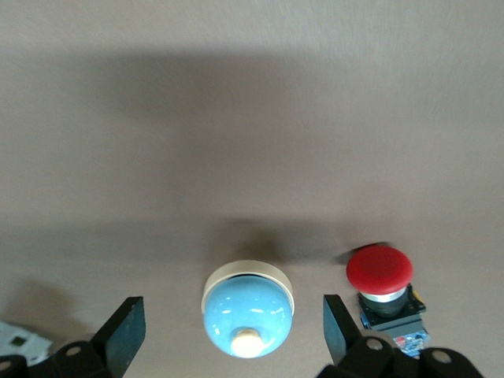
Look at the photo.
Input: According to the camera on the gripper, do we move up or down to point at the light-blue bell?
[A] down [B] up
Output: [A]
Input: Needed: the hand-frame displacement taking the fingertips to the red push button.
[A] right 8.6 centimeters / up 1.0 centimeters / forward 1.5 centimeters [B] left 8.6 centimeters / up 1.0 centimeters / forward 1.5 centimeters
Output: [A]
Input: How far forward of the tool tip is the light-blue bell, along the tool axis?
[A] 18.7 centimeters [B] 1.8 centimeters [C] 4.0 centimeters [D] 8.6 centimeters
Output: [B]
